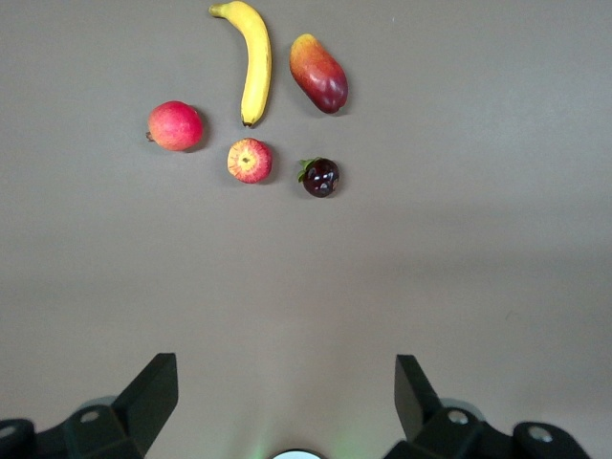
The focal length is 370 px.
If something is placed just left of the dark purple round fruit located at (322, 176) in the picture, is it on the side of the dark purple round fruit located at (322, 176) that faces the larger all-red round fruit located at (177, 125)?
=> yes
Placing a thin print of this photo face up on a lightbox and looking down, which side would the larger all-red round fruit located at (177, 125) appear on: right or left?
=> left
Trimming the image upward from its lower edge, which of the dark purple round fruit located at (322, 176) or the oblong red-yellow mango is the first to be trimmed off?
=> the dark purple round fruit
